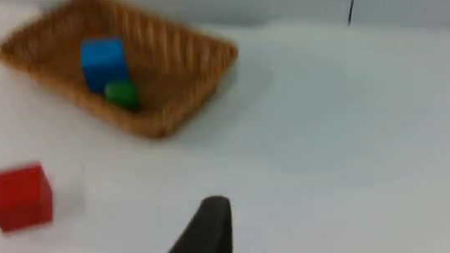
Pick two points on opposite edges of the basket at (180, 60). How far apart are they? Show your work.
Actual span ≈ 28.5 cm
Edges: (19, 27), (209, 97)
Span in the image = √((209 - 19)² + (97 - 27)²) = 202 px
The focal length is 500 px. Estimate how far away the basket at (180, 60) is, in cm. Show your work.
Distance from the camera = focal length · actual span / span in the image = 500 · 28.5 / 202 = 70.5 cm
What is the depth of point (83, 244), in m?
0.50
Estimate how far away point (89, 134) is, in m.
0.62
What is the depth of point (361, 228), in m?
0.51
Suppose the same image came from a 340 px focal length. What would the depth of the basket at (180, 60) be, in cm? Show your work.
Distance from the camera = focal length · actual span / span in the image = 340 · 28.5 / 202 = 48.0 cm
